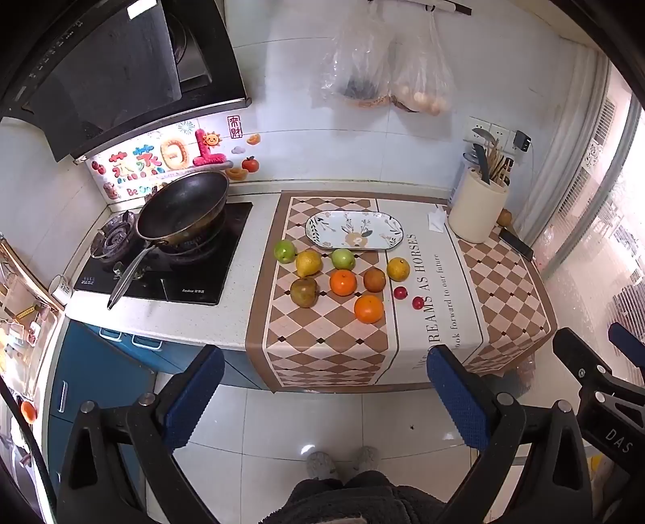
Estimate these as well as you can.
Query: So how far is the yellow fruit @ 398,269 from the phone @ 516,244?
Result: about 52.3 centimeters
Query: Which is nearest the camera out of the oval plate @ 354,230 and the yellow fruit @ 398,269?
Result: the yellow fruit
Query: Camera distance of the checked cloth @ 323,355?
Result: about 50.8 centimeters
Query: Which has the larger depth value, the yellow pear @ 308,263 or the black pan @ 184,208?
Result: the black pan
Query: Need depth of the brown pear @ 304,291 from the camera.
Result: about 52.3 centimeters
